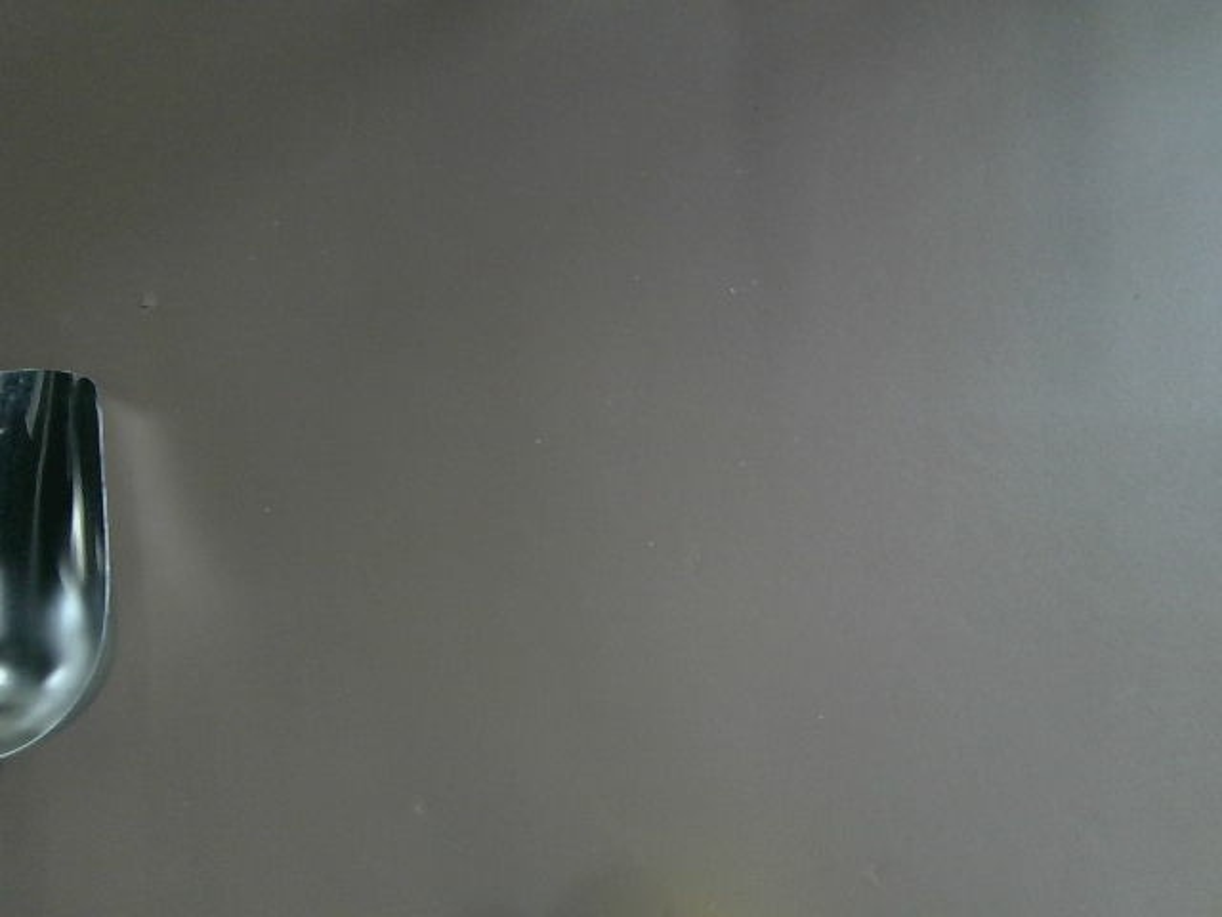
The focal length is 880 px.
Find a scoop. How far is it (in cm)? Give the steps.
Pixel: (52, 482)
Edges: (55, 371), (55, 730)
Apparent size = 730 - 371 = 359 px
True size ≈ 14.7 cm
Distance = focal length · true size / apparent size = 880 · 14.7 / 359 = 36.0 cm
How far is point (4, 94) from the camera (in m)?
0.351
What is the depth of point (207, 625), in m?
0.359
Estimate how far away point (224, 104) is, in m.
0.350
